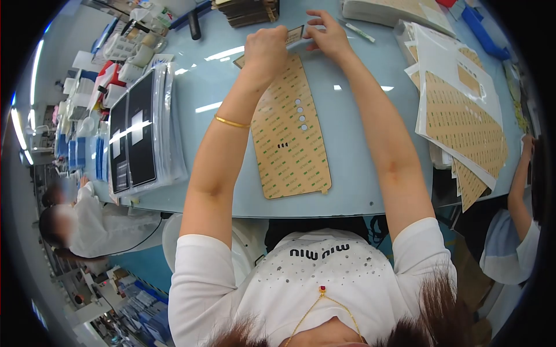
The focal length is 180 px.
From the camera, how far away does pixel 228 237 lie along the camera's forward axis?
0.840 feet

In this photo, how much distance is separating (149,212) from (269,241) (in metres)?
0.740

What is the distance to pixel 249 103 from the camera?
0.236m

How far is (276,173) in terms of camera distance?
0.336 metres

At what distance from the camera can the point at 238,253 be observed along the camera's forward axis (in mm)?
618

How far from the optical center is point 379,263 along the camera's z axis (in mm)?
200

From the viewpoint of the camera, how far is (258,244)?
797 millimetres

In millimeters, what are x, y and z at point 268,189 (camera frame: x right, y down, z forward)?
(-12, 16, 342)

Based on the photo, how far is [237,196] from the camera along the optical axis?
0.382 m

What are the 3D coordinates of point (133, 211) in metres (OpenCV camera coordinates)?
(-0.750, 0.164, 0.719)

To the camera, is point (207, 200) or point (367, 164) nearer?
point (207, 200)

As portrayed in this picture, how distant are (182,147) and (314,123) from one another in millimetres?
297

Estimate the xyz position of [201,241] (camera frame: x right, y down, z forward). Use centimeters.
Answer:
(-9.0, 7.5, 19.8)

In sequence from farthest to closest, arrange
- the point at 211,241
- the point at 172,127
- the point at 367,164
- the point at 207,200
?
the point at 172,127
the point at 367,164
the point at 207,200
the point at 211,241

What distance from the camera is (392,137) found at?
0.224 meters

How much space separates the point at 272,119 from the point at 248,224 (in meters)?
0.604

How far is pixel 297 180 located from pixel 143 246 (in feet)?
3.475

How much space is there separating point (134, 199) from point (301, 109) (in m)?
0.575

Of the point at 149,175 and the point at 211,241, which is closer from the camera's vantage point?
the point at 211,241

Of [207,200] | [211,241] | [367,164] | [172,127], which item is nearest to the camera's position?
[211,241]

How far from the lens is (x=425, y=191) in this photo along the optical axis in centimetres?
19.2

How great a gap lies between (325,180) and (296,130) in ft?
0.346

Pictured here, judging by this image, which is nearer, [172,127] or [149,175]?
[149,175]
